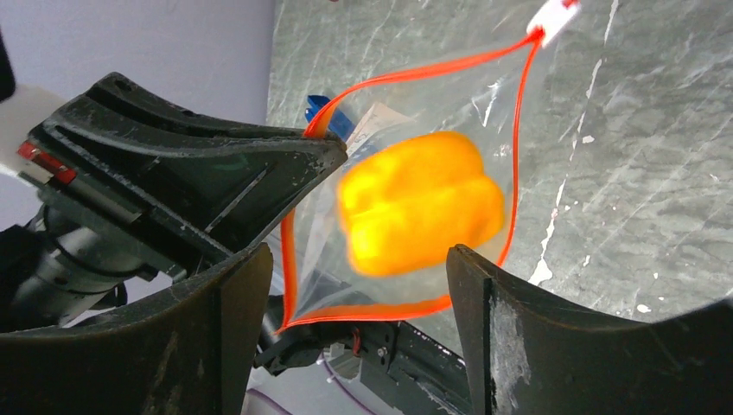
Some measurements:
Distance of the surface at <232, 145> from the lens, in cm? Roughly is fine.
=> Its depth is about 17 centimeters.
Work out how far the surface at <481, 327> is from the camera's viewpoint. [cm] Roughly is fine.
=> The surface at <481, 327> sits about 10 centimeters away.
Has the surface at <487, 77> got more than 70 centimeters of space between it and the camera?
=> No.
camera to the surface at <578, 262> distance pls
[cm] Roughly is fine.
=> I'd say 32 centimeters.
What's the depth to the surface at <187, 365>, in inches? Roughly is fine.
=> Somewhere near 3 inches.
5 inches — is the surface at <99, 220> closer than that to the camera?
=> No.
